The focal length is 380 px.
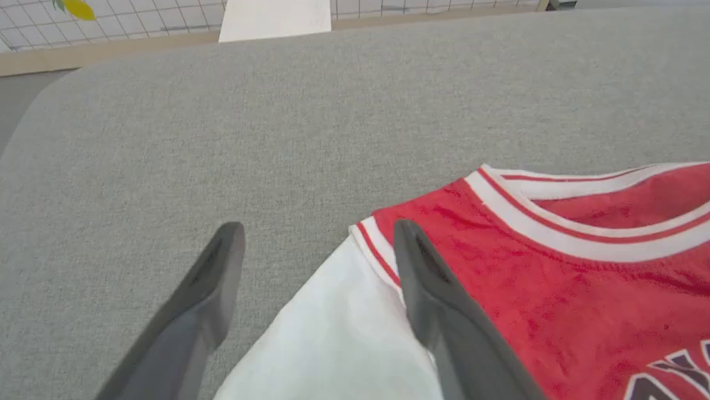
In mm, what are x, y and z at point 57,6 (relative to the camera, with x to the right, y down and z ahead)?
(-654, -431, 749)

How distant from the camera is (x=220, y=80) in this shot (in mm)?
323

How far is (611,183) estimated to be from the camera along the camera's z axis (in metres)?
0.236

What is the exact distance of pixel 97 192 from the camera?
0.853 feet

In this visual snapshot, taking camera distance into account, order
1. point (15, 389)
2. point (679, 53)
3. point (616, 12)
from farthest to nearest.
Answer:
point (616, 12) → point (679, 53) → point (15, 389)

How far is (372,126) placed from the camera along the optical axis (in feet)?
0.924

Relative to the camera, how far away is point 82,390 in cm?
18.8

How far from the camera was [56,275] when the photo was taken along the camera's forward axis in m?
0.226

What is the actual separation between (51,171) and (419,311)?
327 mm

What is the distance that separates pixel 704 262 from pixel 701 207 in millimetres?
29

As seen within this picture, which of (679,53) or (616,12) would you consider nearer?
(679,53)

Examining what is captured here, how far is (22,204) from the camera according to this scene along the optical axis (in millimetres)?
262

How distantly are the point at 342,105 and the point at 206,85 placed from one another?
0.125 metres

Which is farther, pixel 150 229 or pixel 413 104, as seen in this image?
pixel 413 104

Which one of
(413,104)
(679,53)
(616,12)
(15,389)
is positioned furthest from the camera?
(616,12)

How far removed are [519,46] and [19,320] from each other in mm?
425

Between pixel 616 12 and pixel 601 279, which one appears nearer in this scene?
pixel 601 279

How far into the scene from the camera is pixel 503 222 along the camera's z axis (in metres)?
0.226

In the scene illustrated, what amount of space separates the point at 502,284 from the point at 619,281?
0.184 feet

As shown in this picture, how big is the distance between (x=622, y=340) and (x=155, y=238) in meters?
0.262

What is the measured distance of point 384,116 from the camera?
28.8 cm

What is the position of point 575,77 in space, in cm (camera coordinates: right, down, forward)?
(16.7, -9.4, 31.1)

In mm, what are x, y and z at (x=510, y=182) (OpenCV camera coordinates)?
(93, -11, 242)
